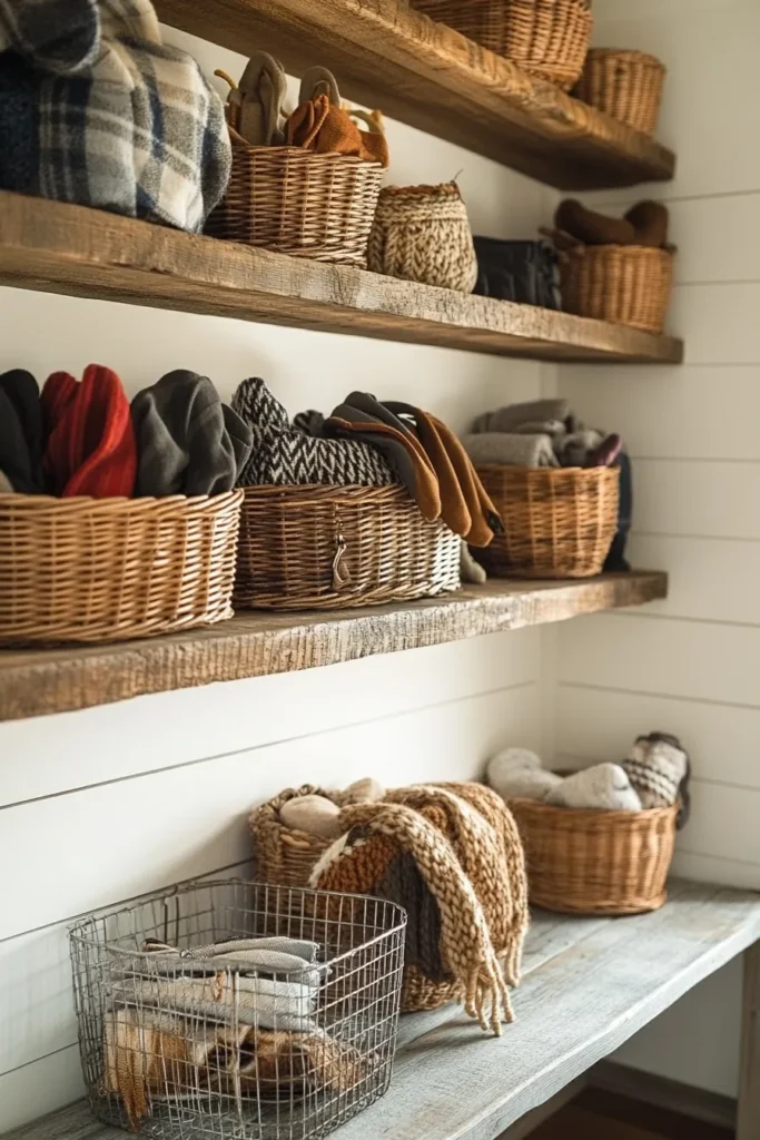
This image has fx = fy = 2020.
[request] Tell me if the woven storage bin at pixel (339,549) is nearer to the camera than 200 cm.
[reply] No.
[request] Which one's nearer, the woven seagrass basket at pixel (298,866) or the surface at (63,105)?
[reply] The surface at (63,105).
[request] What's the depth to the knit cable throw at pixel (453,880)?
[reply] 292 cm.
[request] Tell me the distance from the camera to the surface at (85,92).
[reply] 242 cm.
